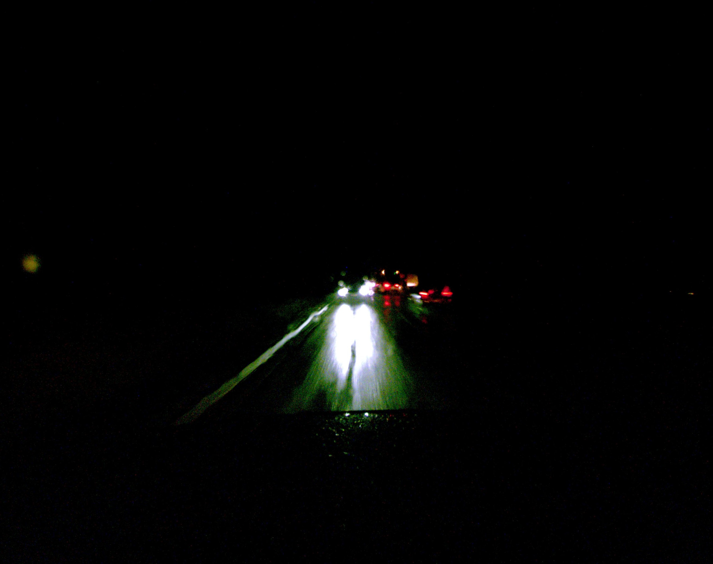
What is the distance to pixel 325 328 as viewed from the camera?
880cm

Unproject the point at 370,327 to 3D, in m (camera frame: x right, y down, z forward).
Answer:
(0.44, 1.53, 8.92)

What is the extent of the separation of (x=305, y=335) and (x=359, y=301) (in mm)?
12210

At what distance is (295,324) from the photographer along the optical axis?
8.95 meters

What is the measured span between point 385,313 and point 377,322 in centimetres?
278

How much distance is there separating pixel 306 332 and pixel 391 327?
2959mm

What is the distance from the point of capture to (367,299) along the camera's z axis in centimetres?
2203

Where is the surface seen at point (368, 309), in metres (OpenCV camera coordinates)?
(0.61, 1.44, 14.82)

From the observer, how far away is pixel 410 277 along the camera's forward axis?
3585 cm

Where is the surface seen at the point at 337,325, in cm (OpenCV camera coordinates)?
(-80, 156, 965)

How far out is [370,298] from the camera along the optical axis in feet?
79.4

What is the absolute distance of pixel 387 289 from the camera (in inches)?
1086

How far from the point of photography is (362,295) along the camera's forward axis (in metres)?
19.5

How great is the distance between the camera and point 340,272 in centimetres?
6458

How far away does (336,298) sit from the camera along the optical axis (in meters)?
22.4
